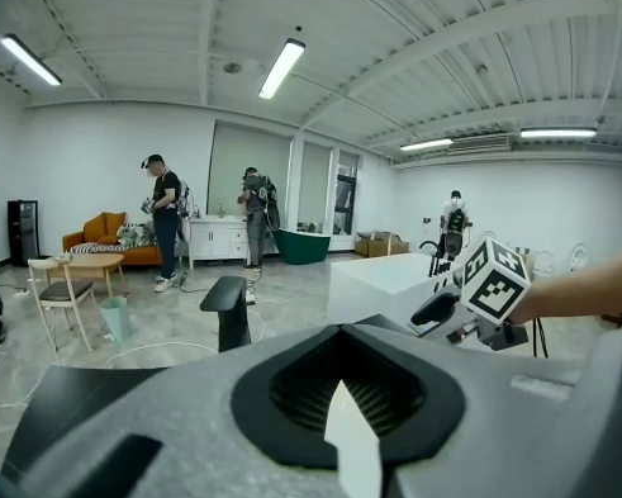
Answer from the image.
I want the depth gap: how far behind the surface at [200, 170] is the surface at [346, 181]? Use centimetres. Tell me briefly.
Estimated 151cm.

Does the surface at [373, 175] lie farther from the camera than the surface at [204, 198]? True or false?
true

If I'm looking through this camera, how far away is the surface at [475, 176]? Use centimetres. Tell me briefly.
Around 313cm.

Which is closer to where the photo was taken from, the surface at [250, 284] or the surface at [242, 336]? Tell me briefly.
Going with the surface at [242, 336].

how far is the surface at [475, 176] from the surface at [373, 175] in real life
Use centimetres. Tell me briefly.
Best guess: 253cm.

